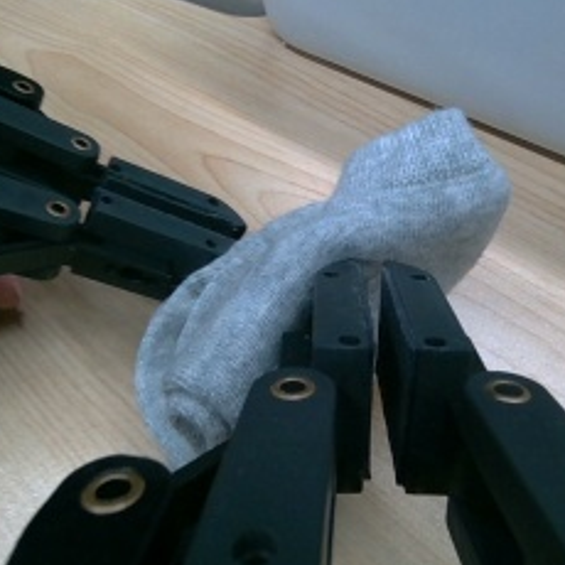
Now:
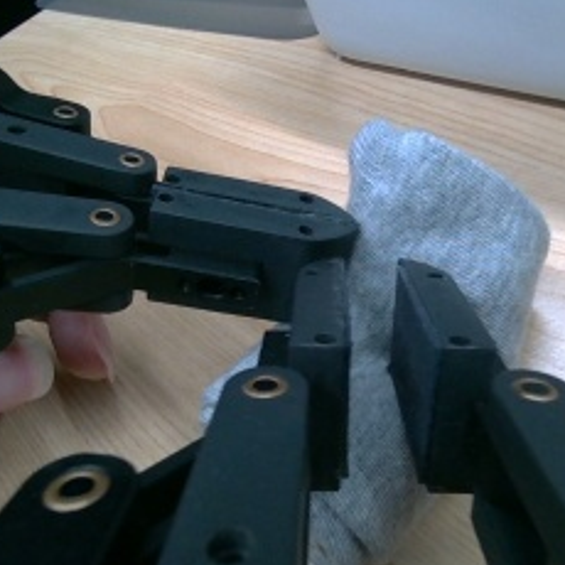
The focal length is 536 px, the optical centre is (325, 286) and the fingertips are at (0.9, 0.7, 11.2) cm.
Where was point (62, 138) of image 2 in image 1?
[23, 115]
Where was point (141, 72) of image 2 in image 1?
[75, 20]
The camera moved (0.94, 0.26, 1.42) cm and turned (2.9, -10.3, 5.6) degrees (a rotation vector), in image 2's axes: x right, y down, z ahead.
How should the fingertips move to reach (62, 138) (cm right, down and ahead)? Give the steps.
In image 1: (23, 115)
Lens distortion: small
Without the rotation = (23, 115) rotated by (-2.9, 10.3, -5.6) degrees = (130, 180)
Shift in x = 130 − 62 = 68 px
Pixels from centre = 130 − 325 = -195 px
Depth = (focal length × move right − pixels from centre × move ahead) / shift = (536 × 0.94 − (-195) × 1.42) / 68 = (503.84 − (-276.9)) / 68 = 780.74 / 68 = 11.5 cm
Right of the camera = (x − centre x) × depth / focal length = (62 − 325) × 11.5 / 536 = -5.6 cm
Down from the camera = (y − centre y) × depth / focal length = (138 − 286) × 11.5 / 536 = -3.2 cm
Offset = (right, down, depth) − fingertips = (-5.6, -3.2, 11.5) − (0.9, 0.7, 11.2) = (-6.5, -3.9, 0.3) cm
Would the fingertips close on that exact spot? no
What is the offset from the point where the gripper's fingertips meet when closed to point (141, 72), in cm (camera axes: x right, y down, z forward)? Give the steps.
In image 1: (75, 20)
Lens distortion: small
Without the rotation = (75, 20) rotated by (-2.9, 10.3, -5.6) degrees = (167, 88)
Shift in x = 167 − 141 = 26 px
Pixels from centre = 167 − 325 = -158 px
Depth = (focal length × move right − pixels from centre × move ahead) / shift = (536 × 0.94 − (-158) × 1.42) / 26 = (503.84 − (-224.36)) / 26 = 728.2 / 26 = 28.0 cm
Right of the camera = (x − centre x) × depth / focal length = (141 − 325) × 28.0 / 536 = -9.6 cm
Down from the camera = (y − centre y) × depth / focal length = (72 − 286) × 28.0 / 536 = -11.2 cm
Offset = (right, down, depth) − fingertips = (-9.6, -11.2, 28.0) − (0.9, 0.7, 11.2) = (-10.5, -11.9, 16.8) cm
Would the fingertips close on that exact spot? no
